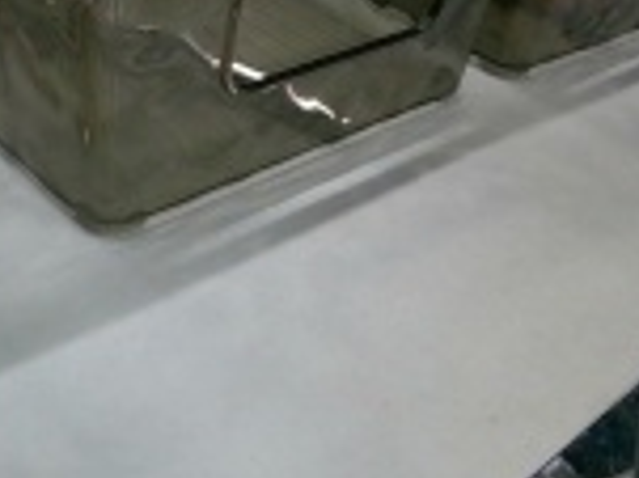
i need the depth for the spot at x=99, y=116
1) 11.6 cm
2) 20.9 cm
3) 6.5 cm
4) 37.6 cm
2
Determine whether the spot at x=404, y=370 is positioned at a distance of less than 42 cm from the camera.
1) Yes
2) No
1
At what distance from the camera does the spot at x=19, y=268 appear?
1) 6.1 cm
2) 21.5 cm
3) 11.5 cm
2
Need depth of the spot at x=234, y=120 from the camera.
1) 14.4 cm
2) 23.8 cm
2
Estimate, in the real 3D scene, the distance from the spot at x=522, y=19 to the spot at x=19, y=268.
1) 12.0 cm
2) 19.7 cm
2
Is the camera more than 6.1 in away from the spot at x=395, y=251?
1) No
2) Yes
2
